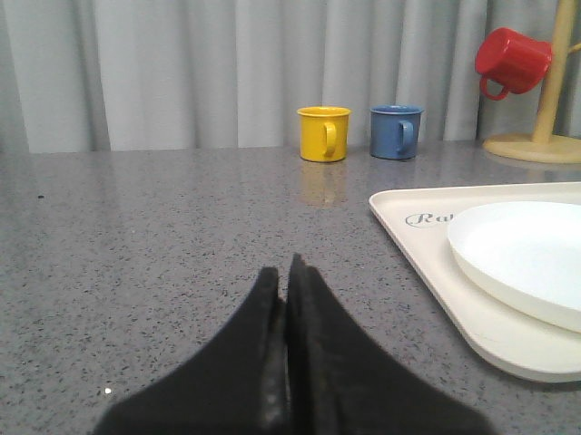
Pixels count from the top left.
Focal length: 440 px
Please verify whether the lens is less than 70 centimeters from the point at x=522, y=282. yes
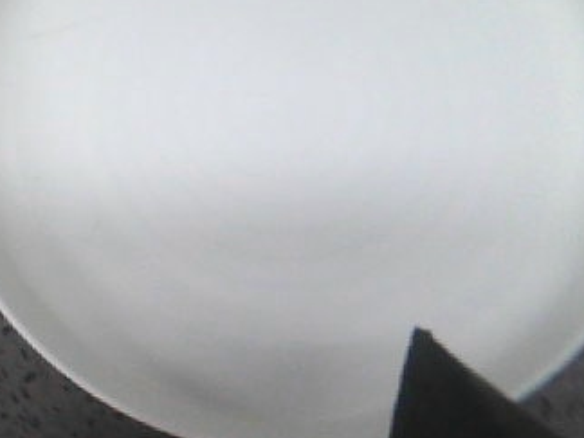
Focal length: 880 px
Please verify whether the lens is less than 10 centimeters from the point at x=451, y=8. no
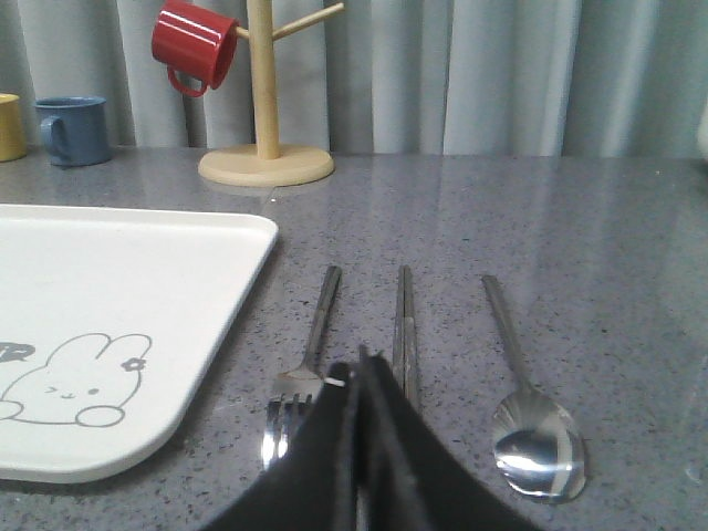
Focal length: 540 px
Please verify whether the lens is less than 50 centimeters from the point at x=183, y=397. yes
